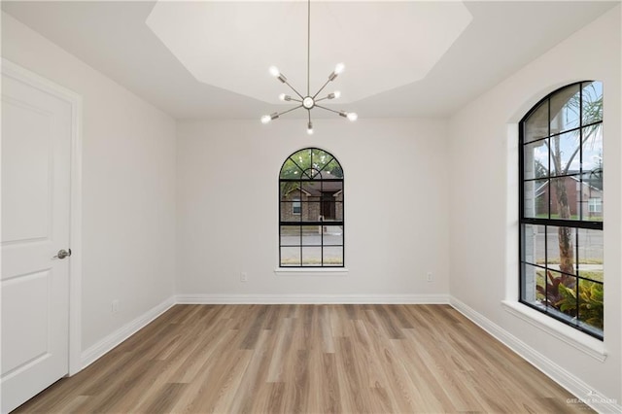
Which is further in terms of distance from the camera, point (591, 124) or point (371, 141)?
point (371, 141)

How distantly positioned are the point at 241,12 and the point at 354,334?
120 inches

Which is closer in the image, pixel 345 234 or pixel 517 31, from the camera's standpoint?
pixel 517 31

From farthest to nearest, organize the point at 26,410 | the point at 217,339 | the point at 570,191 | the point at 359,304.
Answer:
the point at 359,304
the point at 217,339
the point at 570,191
the point at 26,410

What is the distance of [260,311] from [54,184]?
254cm

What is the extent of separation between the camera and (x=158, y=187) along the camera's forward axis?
3.75m

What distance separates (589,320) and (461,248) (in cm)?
163

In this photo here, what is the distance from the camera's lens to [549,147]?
8.48 ft

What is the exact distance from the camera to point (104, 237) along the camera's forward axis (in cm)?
278

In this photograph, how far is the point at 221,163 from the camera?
164 inches

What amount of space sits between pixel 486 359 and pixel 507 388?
42 cm

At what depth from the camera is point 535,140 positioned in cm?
274

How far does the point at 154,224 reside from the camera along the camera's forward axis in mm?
3643

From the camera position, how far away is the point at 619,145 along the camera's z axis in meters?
1.82

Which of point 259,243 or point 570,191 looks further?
point 259,243

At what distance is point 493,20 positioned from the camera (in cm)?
200

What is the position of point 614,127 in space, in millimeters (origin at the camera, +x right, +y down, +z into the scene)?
(1906, -497, 1859)

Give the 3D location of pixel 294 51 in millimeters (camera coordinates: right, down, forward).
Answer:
(-141, -1361, 2602)

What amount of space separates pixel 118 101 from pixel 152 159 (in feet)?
2.58

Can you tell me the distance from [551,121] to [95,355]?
4.48 metres

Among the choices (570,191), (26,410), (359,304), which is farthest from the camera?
(359,304)

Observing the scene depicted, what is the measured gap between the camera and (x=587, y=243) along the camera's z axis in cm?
223

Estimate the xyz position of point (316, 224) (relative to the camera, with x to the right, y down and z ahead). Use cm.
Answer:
(8, 26, 426)
